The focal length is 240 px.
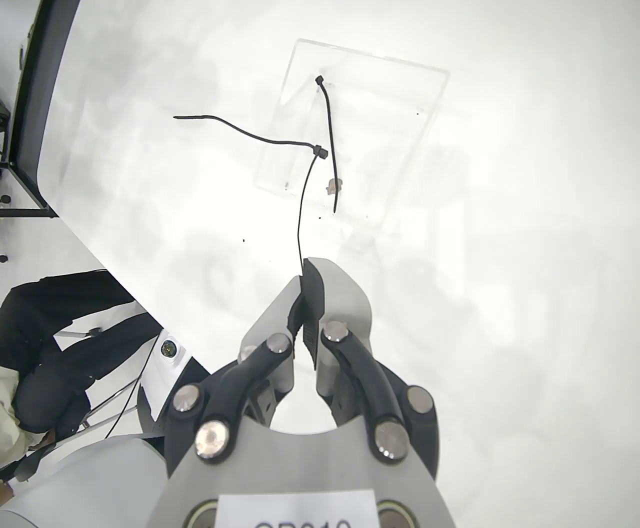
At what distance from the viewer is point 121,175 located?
0.885ft

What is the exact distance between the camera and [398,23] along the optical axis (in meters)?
0.17

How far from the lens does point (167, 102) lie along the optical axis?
0.787ft

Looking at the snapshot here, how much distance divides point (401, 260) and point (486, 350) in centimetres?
9.1

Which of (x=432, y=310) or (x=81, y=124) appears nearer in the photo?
(x=432, y=310)

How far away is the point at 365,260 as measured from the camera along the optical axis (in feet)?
0.66

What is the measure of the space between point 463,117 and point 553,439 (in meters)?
0.25

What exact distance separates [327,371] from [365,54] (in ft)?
0.71

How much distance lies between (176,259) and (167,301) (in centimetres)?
5.1

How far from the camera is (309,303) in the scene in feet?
0.36

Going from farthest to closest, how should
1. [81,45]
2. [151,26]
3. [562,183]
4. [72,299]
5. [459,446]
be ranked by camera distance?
[72,299] → [81,45] → [151,26] → [459,446] → [562,183]

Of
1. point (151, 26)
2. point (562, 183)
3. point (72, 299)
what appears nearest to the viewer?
point (562, 183)

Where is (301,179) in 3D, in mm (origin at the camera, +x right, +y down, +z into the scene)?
(-11, -66, 208)

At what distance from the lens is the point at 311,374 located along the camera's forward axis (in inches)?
8.96

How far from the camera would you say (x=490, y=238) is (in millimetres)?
170

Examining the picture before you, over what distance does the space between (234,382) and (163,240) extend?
0.24 m

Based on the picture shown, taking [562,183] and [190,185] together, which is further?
[190,185]

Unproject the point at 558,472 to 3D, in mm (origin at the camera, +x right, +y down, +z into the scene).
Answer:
(195, 171, 170)

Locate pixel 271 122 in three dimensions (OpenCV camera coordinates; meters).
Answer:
(-0.036, -0.115, 0.209)

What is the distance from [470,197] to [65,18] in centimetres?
67.6

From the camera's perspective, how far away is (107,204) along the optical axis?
0.28 meters

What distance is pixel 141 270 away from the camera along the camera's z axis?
0.28 m

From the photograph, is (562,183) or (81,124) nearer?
(562,183)
